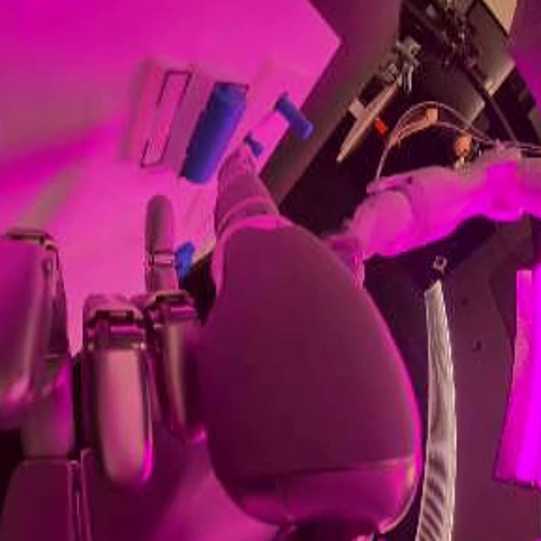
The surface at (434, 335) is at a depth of 232.5 cm.
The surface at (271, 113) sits 25.9 cm from the camera.
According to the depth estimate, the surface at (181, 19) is 9.7 cm from the camera.
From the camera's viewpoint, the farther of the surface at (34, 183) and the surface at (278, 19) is the surface at (278, 19).
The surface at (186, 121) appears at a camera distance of 13.8 cm.
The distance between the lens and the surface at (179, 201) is 23.8 cm.
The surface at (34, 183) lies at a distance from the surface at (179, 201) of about 15.8 cm.
